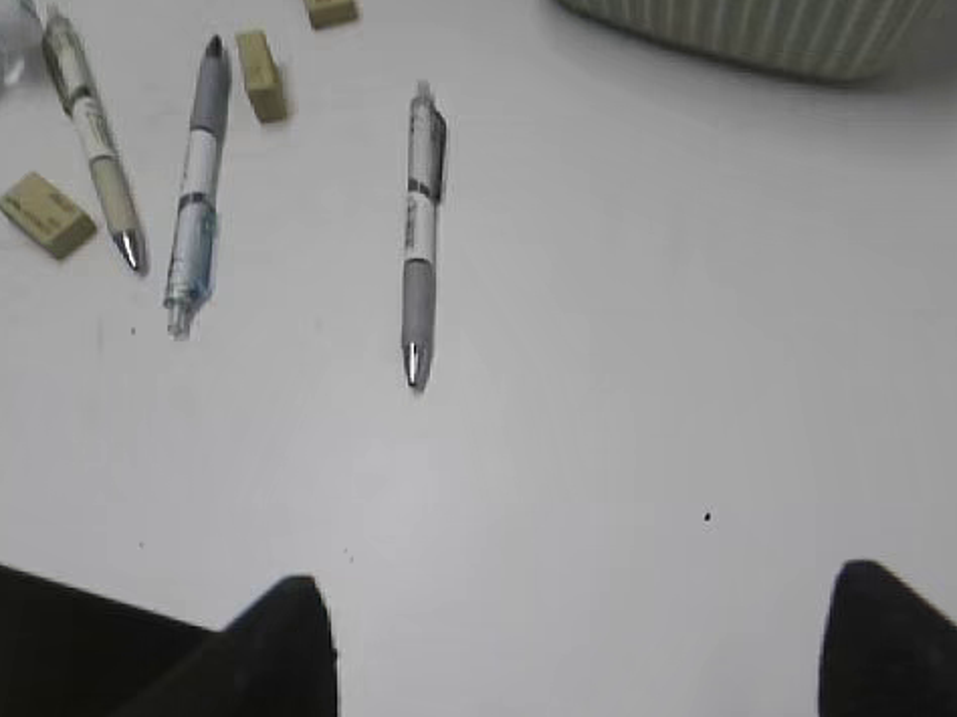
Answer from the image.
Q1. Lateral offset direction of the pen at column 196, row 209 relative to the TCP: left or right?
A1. Left.

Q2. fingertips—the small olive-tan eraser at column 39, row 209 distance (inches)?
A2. 14.9 inches.

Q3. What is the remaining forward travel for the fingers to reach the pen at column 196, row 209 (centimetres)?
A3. 31.8 centimetres.

